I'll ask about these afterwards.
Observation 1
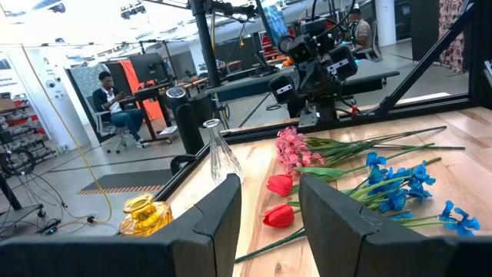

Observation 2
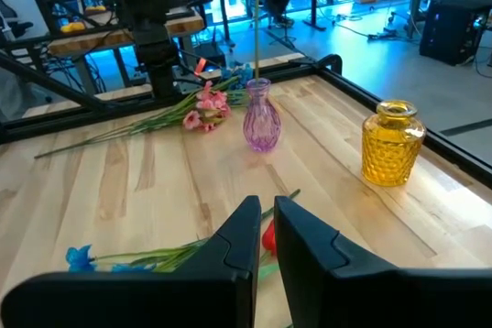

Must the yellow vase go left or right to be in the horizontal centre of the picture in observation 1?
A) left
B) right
B)
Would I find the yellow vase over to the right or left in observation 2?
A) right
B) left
A)
